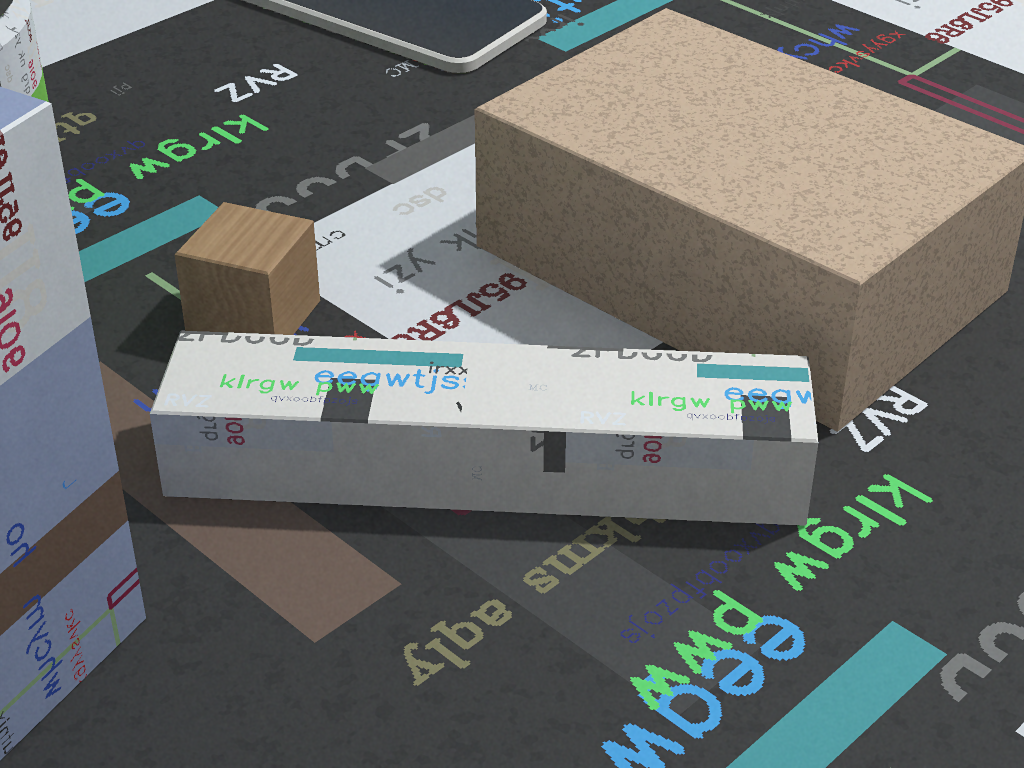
I'm wondering how far the cube seen at (248, 272) is from point (710, 233). I need it in m. Roughly is fine.
0.16

Compute the depth of the cube seen at (248, 272) in camera coordinates. I need it in m. Roughly is fine.
0.61

Estimate depth: the box seen at (750, 204). I need it in m. Roughly is fine.
0.59

Can you tell if point (506, 304) is more than 1.5 meters away from the camera?
no

